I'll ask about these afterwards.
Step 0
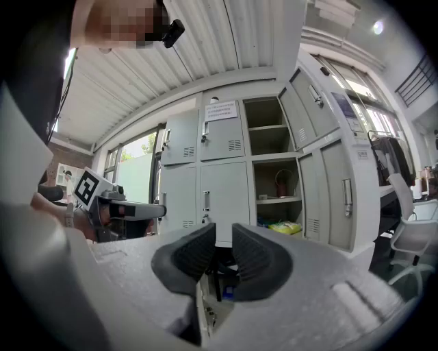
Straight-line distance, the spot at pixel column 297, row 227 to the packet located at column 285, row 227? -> 80 millimetres
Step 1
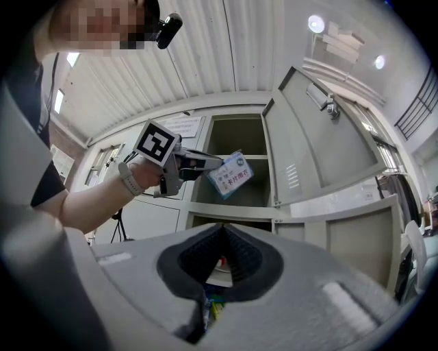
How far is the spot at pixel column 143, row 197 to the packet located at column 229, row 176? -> 343 millimetres
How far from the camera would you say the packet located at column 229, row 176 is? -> 272 millimetres
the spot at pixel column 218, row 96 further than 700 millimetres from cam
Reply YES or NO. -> YES
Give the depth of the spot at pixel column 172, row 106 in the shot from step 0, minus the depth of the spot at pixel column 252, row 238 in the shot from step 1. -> 1411 millimetres
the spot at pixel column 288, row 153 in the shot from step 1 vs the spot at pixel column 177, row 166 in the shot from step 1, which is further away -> the spot at pixel column 288, row 153 in the shot from step 1
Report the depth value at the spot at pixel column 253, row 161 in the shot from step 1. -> 419 millimetres
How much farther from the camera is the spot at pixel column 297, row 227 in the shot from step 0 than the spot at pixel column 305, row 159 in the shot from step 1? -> 290 millimetres
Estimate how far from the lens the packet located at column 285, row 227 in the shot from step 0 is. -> 485 millimetres
